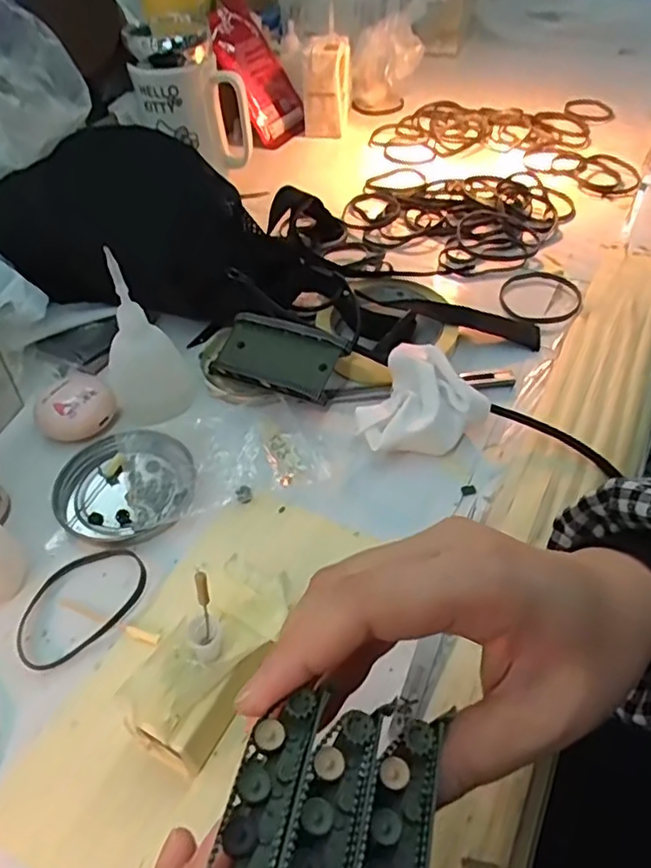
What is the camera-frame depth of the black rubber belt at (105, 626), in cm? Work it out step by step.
Opposite edges: (17, 656), (141, 560)
True size across the view: about 8.0 cm
Size in the image = sqrt((141 - 17)^2 + (656 - 560)^2) = 157 px
Focal length: about 630 px
Depth = focal length * true size / size in the image = 630 * 8.0 / 157 = 32.1 cm
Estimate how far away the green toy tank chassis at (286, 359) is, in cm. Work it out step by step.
Opposite edges: (226, 339), (333, 371)
True size across the view: about 7.2 cm
Size in the image = sqrt((333 - 226)^2 + (371 - 339)^2) = 112 px
Depth = focal length * true size / size in the image = 630 * 7.2 / 112 = 40.5 cm
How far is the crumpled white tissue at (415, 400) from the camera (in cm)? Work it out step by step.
Opposite edges: (372, 450), (454, 370)
True size across the view: about 7.0 cm
Size in the image = sqrt((454 - 372)^2 + (450 - 370)^2) = 115 px
Depth = focal length * true size / size in the image = 630 * 7.0 / 115 = 38.3 cm
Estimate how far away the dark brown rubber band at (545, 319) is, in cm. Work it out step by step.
Opposite edges: (500, 288), (580, 308)
True size across the view: about 6.3 cm
Size in the image = sqrt((580 - 500)^2 + (308 - 288)^2) = 82 px
Depth = focal length * true size / size in the image = 630 * 6.3 / 82 = 48.4 cm
